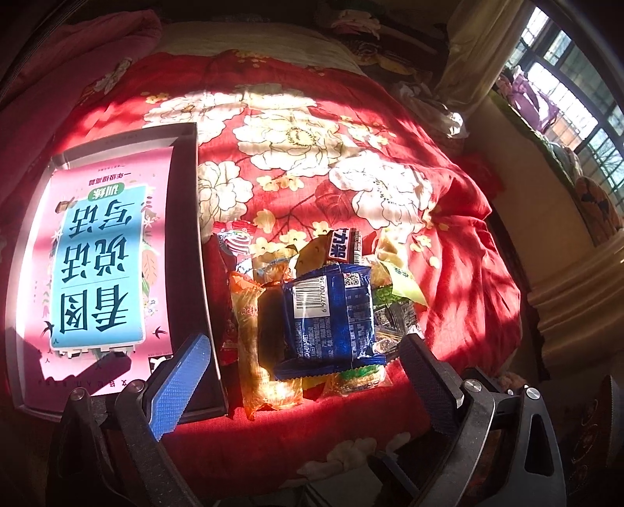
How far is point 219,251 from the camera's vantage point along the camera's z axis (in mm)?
178

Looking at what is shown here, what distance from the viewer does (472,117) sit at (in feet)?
3.49

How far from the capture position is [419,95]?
42.08 inches

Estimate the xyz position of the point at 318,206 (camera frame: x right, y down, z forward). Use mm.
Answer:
(11, -61, 234)

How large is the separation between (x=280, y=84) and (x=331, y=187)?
0.995 feet

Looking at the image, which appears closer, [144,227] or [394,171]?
[144,227]

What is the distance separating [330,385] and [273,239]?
0.13 meters

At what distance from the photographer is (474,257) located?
0.27m

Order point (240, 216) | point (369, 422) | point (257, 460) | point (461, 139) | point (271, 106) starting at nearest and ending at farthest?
point (257, 460), point (369, 422), point (240, 216), point (271, 106), point (461, 139)

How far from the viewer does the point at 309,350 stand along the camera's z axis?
131mm

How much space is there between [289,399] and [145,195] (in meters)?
0.23

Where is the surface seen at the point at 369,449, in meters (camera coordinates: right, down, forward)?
(0.055, 0.158, 0.161)

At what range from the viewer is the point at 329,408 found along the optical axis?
168 millimetres

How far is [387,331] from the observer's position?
184 millimetres

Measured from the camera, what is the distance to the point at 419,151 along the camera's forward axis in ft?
1.18

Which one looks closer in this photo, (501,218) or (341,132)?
(341,132)

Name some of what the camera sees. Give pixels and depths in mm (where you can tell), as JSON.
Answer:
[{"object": "red floral bedspread", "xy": [449, 281], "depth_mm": 245}, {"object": "orange clear-wrapped snack", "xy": [253, 339]}, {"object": "dark shallow tray", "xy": [183, 242], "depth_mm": 191}, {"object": "pink-and-teal printed sheet", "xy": [101, 265], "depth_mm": 158}, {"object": "white barcode label", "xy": [309, 298], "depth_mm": 141}]

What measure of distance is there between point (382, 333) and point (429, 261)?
0.13 m
